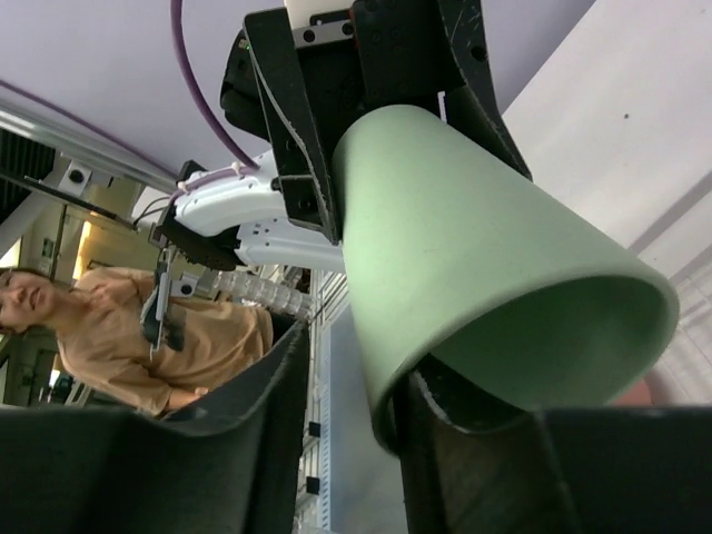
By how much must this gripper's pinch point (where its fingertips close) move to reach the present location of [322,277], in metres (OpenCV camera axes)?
(-0.086, 0.006, 1.053)

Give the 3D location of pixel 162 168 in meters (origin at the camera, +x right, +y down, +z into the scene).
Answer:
(-0.350, -0.182, 0.793)

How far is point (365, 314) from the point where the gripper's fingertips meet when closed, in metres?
0.027

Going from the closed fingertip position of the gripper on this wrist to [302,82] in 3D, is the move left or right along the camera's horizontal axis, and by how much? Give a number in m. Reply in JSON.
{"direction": "left", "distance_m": 0.021}

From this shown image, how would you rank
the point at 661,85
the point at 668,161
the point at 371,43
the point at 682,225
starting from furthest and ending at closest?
the point at 661,85
the point at 668,161
the point at 682,225
the point at 371,43

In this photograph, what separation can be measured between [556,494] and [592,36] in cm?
70.4

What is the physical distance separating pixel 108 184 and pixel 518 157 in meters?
0.797

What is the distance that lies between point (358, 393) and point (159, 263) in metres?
0.437

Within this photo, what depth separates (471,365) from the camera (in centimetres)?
14.6

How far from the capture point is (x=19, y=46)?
2.139ft

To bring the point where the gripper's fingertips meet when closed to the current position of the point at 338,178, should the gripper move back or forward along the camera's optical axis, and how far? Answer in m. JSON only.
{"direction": "forward", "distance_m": 0.032}

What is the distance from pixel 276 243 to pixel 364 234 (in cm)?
40.0

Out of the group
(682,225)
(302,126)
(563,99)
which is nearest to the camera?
(302,126)

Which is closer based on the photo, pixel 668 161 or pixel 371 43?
pixel 371 43

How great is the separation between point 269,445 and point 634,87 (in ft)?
1.885

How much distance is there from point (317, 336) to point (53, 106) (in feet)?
2.310

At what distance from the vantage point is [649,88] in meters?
0.463

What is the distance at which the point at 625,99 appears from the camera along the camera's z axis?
486mm

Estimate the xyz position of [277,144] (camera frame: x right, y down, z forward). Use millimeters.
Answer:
(-38, -61, 215)

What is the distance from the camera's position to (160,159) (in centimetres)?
78.4

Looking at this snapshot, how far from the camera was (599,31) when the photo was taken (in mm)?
568

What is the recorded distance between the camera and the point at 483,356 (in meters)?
0.148

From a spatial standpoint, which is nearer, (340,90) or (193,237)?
(340,90)

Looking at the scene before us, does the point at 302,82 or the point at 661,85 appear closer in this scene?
the point at 302,82

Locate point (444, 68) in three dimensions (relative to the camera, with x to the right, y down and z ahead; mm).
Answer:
(46, -101, 219)

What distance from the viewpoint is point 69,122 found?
0.732 m

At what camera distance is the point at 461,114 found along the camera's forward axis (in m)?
0.205
